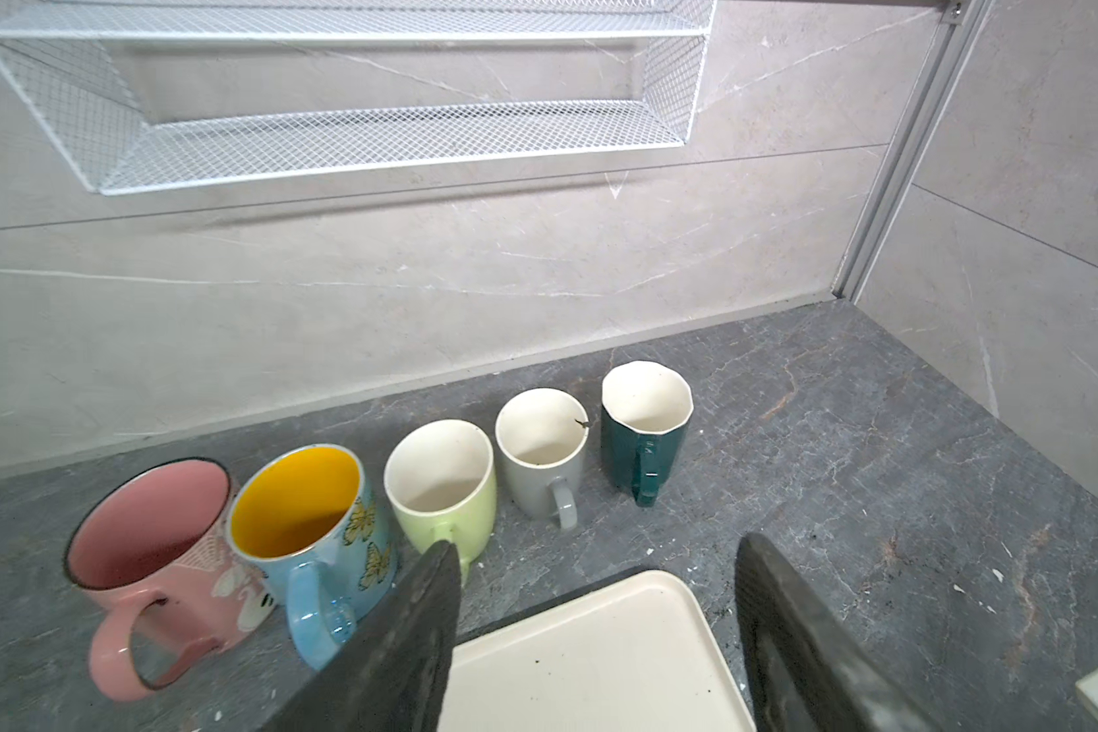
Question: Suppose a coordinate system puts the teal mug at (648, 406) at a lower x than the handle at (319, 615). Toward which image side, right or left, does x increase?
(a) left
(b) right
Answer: a

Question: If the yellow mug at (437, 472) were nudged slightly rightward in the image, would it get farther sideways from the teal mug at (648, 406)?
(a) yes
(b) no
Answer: b

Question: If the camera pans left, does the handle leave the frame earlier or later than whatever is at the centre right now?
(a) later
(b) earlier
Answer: a

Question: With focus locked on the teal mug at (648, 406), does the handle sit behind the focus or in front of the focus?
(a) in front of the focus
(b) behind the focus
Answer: a

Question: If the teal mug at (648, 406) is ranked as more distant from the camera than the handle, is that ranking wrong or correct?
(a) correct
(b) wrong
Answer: a

